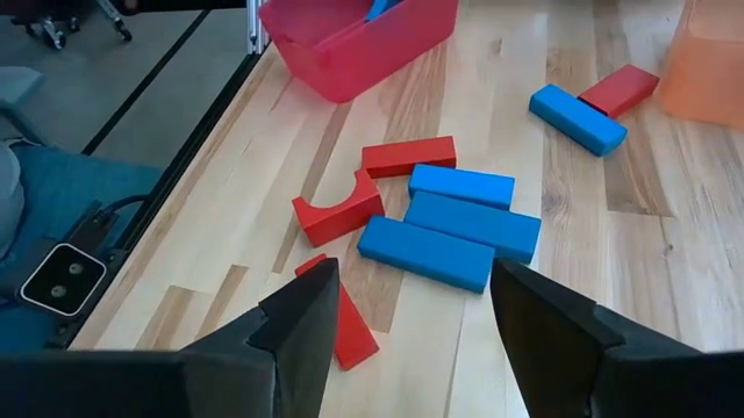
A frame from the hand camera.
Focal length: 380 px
distance from camera to the thin blue block at (x=502, y=230): 25.2 centimetres
the red bar at (x=388, y=158) L-R distance from jaws: 0.4 centimetres to the left
lateral correction for the thin blue block at (x=502, y=230): right
the red bar at (x=388, y=158) forward distance from tips along the tool axis: 20.5 centimetres
